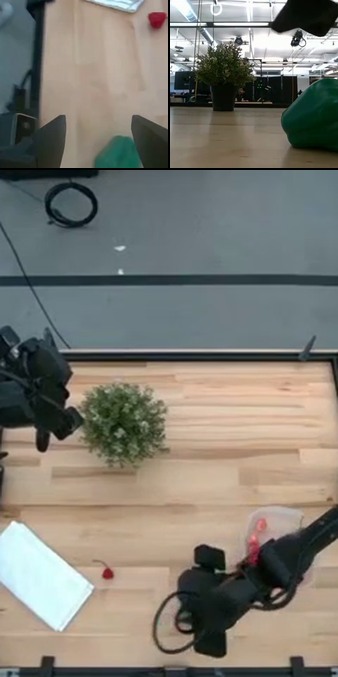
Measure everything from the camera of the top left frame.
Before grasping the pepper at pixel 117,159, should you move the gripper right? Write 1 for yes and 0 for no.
1

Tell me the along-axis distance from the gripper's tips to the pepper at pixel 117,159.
approx. 1.0 inches

